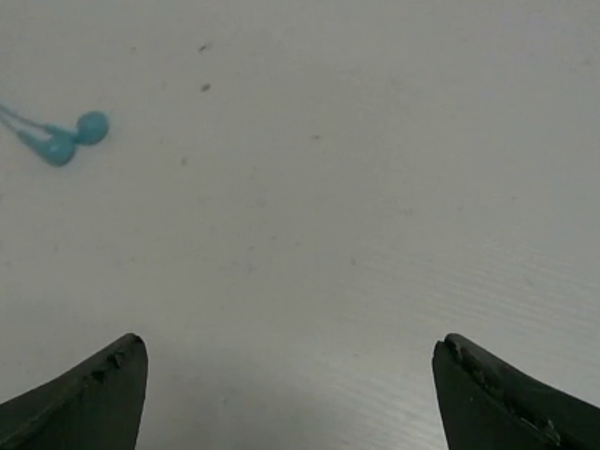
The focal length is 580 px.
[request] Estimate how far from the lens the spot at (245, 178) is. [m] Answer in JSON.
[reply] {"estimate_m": 0.316}
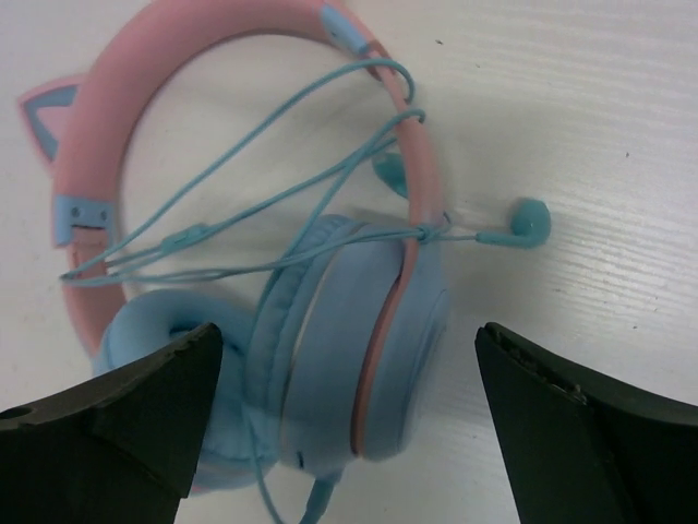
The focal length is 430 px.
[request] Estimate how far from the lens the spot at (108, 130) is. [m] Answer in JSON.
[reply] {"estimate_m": 0.203}
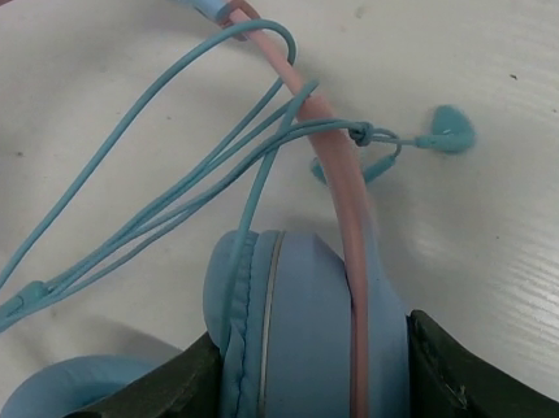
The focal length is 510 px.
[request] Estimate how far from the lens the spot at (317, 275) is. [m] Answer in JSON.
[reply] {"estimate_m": 0.115}
